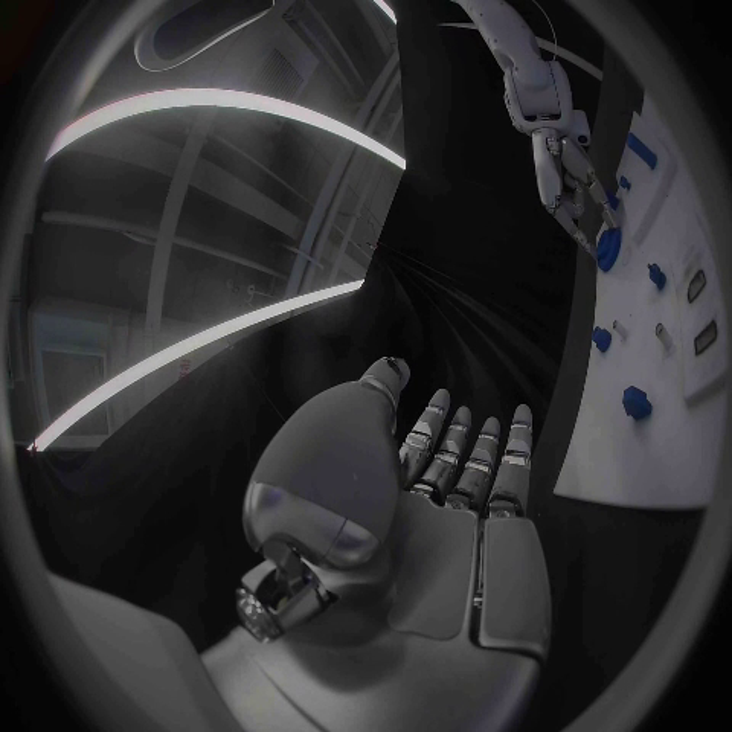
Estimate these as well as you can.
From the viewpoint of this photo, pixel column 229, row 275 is 192 centimetres away.
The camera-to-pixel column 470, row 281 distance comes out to 115 centimetres.
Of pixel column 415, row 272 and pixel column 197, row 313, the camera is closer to pixel column 415, row 272.
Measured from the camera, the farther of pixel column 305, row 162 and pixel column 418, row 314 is pixel column 305, row 162.
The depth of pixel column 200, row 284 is 170 centimetres.
